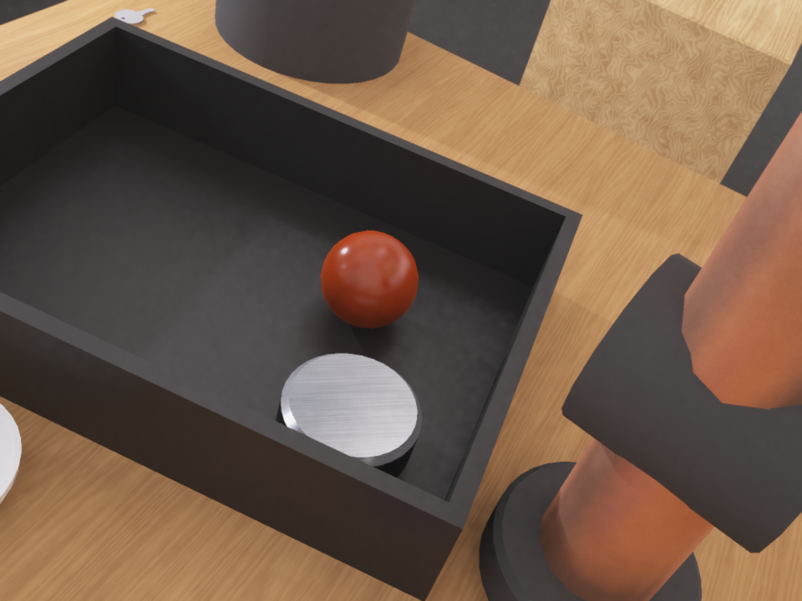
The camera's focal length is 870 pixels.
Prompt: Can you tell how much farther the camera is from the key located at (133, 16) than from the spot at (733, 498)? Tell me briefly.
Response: I'd say 0.48m.

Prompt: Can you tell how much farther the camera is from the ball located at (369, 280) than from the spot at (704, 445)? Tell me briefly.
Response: I'd say 0.21m.

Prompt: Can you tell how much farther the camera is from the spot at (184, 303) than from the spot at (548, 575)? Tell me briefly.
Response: I'd say 0.12m.

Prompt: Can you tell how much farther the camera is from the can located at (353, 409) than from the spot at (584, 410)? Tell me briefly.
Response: I'd say 0.12m.

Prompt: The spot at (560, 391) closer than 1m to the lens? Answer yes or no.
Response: yes

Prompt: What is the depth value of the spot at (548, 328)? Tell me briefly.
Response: Somewhere near 0.66m.

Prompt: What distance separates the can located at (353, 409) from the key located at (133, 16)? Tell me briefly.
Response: 0.52m

